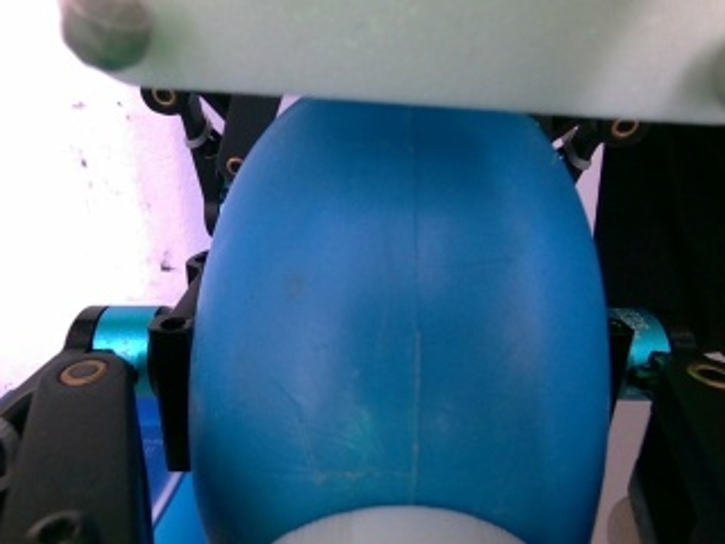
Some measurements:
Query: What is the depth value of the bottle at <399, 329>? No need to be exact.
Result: about 7 cm
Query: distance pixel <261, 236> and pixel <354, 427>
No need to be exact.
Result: about 3 cm
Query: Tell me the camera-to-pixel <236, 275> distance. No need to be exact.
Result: about 7 cm
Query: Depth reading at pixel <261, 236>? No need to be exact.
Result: about 7 cm
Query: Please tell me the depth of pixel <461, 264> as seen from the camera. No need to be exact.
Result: about 7 cm
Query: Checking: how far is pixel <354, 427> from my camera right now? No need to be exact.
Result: about 6 cm
